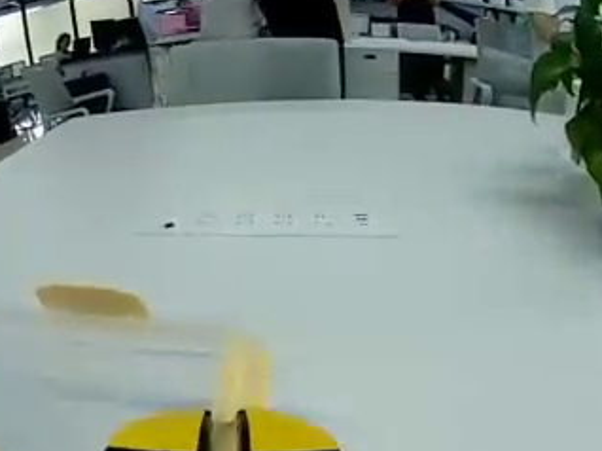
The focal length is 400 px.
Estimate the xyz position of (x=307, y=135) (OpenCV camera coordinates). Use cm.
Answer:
(1.5, -16.0, 70.2)

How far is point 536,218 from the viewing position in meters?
0.434

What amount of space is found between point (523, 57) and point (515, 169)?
1254 mm

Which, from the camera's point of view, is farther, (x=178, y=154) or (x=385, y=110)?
(x=385, y=110)

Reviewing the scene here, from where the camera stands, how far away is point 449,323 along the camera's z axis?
294mm

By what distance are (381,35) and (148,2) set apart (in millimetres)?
2456

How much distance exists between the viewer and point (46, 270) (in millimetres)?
346

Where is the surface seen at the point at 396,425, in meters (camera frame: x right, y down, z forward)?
(0.064, 0.121, 0.218)

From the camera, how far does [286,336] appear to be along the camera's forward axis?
0.285m

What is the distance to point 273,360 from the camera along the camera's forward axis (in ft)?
0.867

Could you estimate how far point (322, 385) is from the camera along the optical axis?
0.246 metres

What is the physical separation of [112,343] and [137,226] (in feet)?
0.678

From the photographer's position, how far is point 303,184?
0.517m

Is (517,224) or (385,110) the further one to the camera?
(385,110)

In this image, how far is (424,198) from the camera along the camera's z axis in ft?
1.583

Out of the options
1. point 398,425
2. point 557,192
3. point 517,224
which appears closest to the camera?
point 398,425

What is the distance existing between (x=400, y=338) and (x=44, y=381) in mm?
252

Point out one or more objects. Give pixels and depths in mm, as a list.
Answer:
- container (72, 374): 216 mm
- socket strip (264, 224): 428 mm
